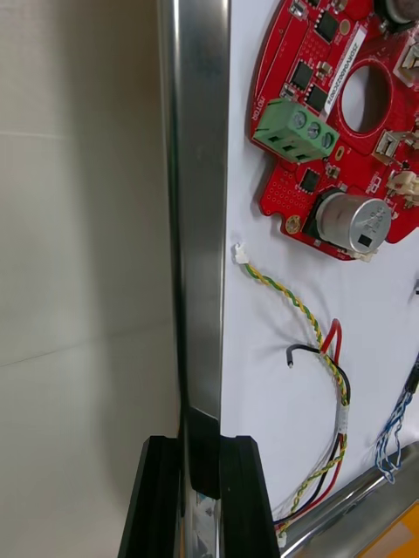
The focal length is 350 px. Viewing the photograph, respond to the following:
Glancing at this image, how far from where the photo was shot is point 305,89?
0.122m

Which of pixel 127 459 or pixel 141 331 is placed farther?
pixel 127 459

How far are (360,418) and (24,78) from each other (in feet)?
0.883

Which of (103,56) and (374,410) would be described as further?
(374,410)

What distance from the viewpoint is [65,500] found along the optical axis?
15.6cm

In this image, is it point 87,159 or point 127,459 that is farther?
point 127,459

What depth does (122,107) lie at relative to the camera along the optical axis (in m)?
0.100

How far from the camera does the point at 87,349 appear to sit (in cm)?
12.9

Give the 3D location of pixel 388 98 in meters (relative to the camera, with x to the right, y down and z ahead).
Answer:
(0.076, -0.073, 0.139)

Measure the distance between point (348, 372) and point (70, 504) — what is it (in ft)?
0.550

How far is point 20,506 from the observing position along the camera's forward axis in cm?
14.7

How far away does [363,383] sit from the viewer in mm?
225

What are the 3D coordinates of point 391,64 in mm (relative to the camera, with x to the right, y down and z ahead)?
(74, -83, 133)

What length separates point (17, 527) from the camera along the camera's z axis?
151mm

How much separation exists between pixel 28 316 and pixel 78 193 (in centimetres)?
4.5

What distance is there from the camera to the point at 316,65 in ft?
0.395

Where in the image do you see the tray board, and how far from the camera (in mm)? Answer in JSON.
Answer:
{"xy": [305, 88], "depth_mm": 121}

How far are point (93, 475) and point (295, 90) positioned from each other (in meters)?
0.181
